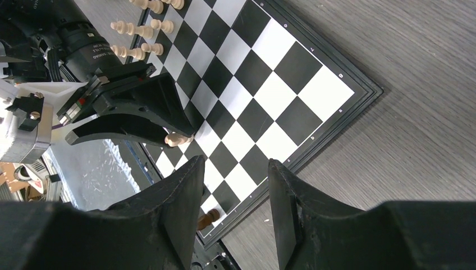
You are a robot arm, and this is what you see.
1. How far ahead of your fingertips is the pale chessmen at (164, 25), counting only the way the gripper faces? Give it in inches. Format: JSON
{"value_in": 9.1}
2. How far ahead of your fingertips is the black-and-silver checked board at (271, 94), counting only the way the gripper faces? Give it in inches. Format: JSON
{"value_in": 4.2}
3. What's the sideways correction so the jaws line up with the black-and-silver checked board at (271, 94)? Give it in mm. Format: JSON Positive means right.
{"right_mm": 36}
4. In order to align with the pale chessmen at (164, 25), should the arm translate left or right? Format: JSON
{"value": "left"}
